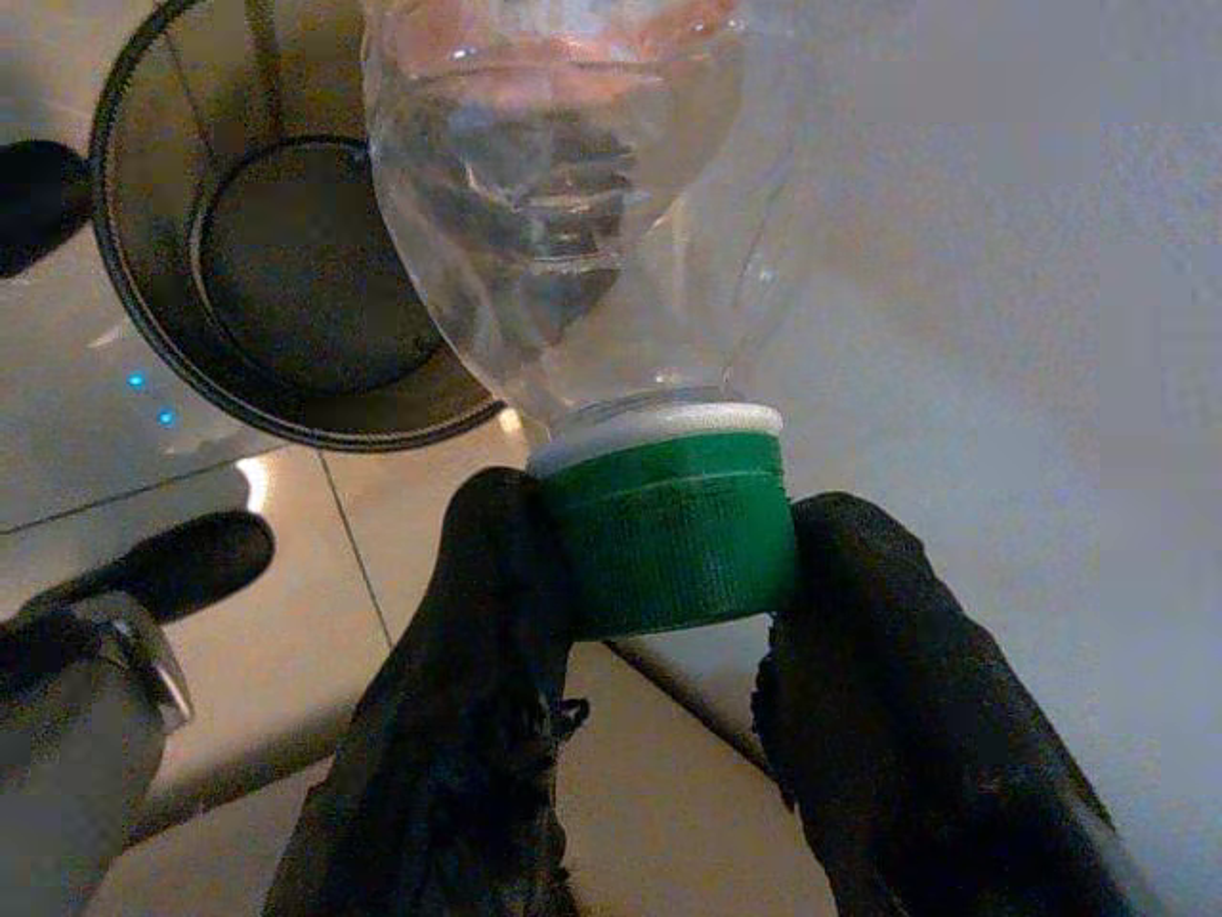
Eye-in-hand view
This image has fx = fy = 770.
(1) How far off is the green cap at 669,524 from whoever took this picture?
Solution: 3 inches
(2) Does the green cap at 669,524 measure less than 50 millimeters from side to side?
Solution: yes
